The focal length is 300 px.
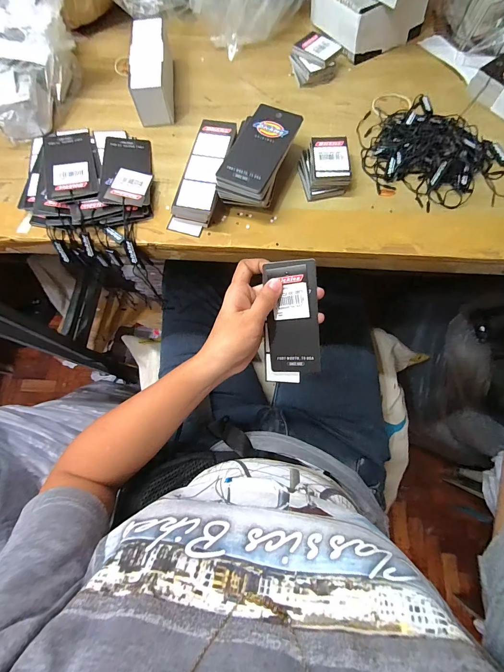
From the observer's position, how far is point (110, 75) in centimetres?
39.9

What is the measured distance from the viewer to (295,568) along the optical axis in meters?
0.201

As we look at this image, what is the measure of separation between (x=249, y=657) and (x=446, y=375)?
0.785 meters

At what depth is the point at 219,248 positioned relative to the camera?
0.316 m

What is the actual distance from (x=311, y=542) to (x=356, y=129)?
1.385ft

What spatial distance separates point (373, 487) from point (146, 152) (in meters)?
0.497

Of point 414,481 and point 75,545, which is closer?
point 75,545

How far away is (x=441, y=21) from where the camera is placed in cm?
41.6

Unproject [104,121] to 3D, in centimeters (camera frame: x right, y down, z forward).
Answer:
(-17.9, -26.0, 36.8)

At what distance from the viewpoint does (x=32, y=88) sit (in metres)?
0.342

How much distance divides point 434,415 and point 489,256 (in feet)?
2.082

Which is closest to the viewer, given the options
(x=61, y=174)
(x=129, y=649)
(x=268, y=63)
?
(x=129, y=649)

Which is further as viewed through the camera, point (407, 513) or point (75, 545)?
point (407, 513)

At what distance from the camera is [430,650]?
15.4 cm

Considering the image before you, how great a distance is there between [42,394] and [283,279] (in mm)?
1214

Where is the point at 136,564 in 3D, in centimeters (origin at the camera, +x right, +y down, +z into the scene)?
(-7.4, 14.6, 19.4)

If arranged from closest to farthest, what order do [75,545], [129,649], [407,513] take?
[129,649]
[75,545]
[407,513]

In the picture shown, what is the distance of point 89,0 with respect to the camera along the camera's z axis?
399mm

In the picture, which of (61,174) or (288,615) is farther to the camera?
(61,174)

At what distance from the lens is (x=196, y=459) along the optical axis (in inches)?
14.03

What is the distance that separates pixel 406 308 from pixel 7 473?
1.022 meters

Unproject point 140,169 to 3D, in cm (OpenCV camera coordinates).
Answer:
(-12.4, -18.6, 33.9)

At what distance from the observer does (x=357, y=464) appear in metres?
0.391
